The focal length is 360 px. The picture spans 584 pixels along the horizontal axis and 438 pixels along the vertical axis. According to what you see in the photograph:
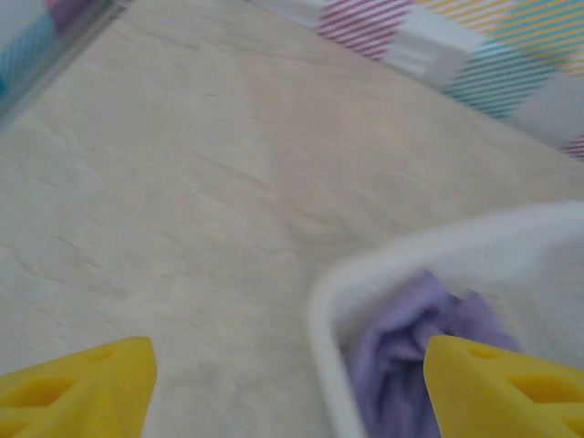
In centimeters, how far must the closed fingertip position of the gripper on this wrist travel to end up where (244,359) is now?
19.7

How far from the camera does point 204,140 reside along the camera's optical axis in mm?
341

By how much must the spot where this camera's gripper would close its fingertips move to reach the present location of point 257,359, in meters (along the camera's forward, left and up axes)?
(0.183, 0.023, -0.072)

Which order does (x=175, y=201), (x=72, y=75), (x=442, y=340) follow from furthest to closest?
(x=72, y=75) > (x=175, y=201) > (x=442, y=340)

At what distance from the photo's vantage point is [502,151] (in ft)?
1.396

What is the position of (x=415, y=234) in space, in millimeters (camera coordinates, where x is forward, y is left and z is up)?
(352, -127, -14)

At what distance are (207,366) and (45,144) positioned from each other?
233mm

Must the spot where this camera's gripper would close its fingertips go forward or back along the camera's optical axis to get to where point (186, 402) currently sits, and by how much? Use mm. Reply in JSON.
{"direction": "forward", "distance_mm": 161}

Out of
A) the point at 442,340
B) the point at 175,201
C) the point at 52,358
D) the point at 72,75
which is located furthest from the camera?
the point at 72,75

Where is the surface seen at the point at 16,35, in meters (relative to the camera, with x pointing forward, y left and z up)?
(0.355, 0.270, 0.185)

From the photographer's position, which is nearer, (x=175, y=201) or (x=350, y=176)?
(x=175, y=201)

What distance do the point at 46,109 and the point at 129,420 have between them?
0.333 metres

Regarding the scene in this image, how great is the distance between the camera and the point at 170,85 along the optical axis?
1.175 ft

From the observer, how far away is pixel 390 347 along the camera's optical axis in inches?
10.38

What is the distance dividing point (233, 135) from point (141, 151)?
0.283 ft

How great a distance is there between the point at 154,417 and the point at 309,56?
39.0cm

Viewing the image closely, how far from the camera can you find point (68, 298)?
0.863ft

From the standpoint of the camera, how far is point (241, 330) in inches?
11.06

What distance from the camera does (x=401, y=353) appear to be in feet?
0.861

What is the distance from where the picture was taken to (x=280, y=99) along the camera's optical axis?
38.3cm

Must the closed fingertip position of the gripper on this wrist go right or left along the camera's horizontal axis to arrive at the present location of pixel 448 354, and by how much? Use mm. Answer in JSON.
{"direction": "right", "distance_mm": 36}

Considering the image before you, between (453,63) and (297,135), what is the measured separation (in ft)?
0.694

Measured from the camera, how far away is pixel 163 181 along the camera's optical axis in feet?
1.038

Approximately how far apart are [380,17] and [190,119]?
0.798 ft

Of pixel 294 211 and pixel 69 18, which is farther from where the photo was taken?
pixel 69 18

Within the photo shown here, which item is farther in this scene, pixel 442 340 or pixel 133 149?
pixel 133 149

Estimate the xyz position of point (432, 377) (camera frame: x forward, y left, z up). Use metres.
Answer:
(0.090, -0.037, -0.040)
